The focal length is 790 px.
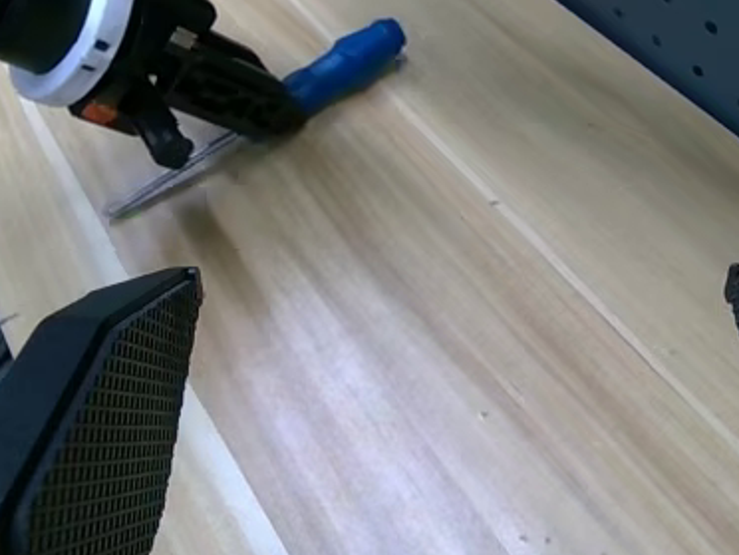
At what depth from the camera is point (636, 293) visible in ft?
0.966

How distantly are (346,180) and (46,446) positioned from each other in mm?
283

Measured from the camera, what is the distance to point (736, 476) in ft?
0.843

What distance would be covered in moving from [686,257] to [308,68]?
183 millimetres

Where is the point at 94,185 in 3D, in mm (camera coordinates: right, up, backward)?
(-127, 42, -363)

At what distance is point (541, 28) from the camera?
37.4cm

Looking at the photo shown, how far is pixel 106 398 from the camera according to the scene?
0.074 meters

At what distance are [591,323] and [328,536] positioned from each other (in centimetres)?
12.0

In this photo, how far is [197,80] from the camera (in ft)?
0.972

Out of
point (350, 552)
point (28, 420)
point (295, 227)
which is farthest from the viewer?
point (295, 227)

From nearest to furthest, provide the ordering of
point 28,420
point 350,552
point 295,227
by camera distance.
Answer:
point 28,420
point 350,552
point 295,227

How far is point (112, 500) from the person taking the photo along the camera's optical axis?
75mm

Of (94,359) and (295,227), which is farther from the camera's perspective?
(295,227)

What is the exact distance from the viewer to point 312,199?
13.37 inches

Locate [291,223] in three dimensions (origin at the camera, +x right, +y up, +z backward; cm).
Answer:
(-3.3, 2.3, -33.5)

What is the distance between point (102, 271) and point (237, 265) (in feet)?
0.196

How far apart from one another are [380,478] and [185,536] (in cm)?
6.8

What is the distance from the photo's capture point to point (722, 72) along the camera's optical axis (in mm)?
315

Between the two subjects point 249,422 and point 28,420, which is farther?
point 249,422

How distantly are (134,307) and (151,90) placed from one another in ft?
0.738

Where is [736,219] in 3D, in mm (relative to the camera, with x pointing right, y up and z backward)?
(145, 23, -304)

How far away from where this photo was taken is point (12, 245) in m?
0.350
